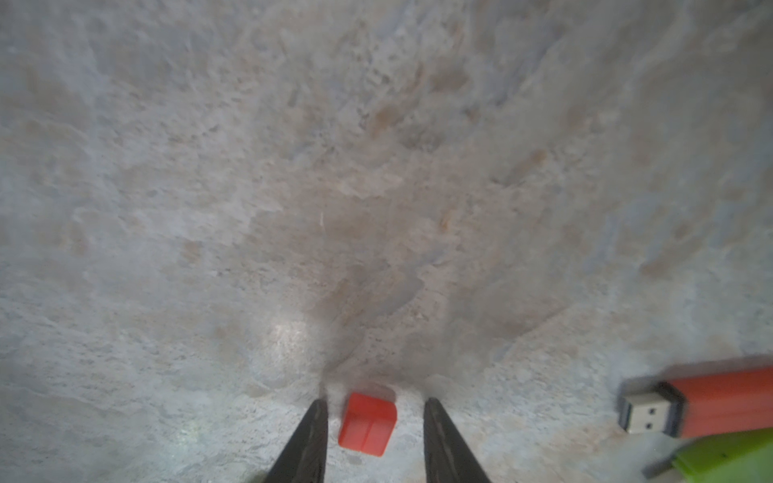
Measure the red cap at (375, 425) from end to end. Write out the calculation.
Actual span ≈ 1.8 cm
Edges: (342, 417), (393, 430)
Span in pixels = √((393 − 342)² + (430 − 417)²) = 53 px
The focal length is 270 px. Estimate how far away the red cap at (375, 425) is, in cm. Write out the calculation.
Distance from the camera = focal length × actual span ÷ span in pixels = 270 × 1.8 ÷ 53 = 9.2 cm
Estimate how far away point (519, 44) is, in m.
0.06
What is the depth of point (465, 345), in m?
0.09
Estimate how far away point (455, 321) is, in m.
0.09
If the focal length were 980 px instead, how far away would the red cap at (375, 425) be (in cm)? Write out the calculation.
Distance from the camera = focal length × actual span ÷ span in pixels = 980 × 1.8 ÷ 53 = 33.3 cm
